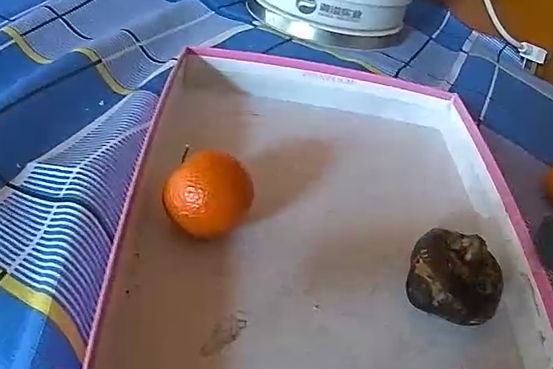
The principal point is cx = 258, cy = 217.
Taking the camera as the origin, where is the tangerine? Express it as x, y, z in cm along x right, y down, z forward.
-2.0, -1.9, 20.1

